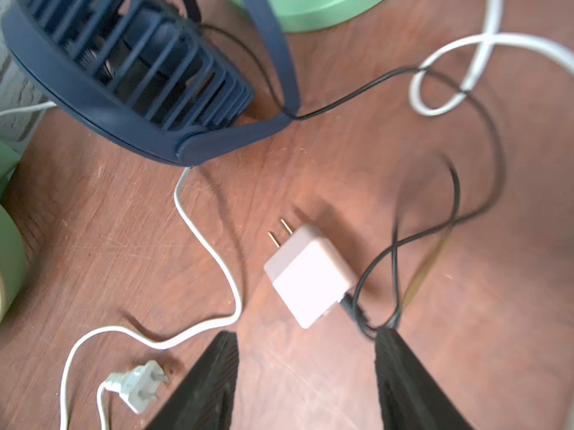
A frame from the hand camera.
end effector approach distance the white plug at (137, 383) - 2.6 inches.
required lateral move for the white plug at (137, 383) - Left.
